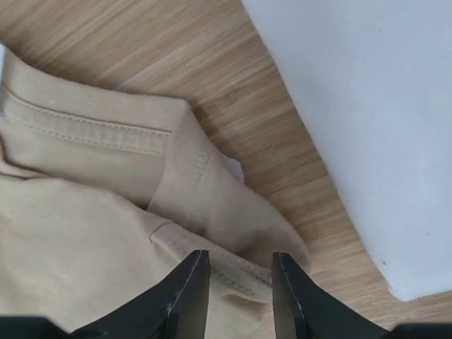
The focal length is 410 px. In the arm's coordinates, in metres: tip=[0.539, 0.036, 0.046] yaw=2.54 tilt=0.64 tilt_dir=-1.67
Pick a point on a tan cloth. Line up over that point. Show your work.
Tan cloth: at (54, 207)
Spot straight below the gripper: (249, 247)
Error right in the image ~ -0.098 m
Error up in the image ~ 0.004 m
Image right, in the arm's axes = (cos(yaw), sin(yaw)) = (cos(2.54), sin(2.54)) = (-0.824, 0.566)
Image up, in the arm's axes = (-sin(yaw), cos(yaw)) = (-0.566, -0.824)
Move = error right * image right + error up * image up = -0.098 * (-0.824, 0.566) + 0.004 * (-0.566, -0.824) = (0.078, -0.059) m
New position = tip + move = (0.539, 0.036) + (0.078, -0.059) = (0.617, -0.023) m
Distance to move = sqrt(0.078**2 + (-0.059)**2) = 0.098 m
Lined up already (within 0.02 m)? 0.098 >= 0.02, so no
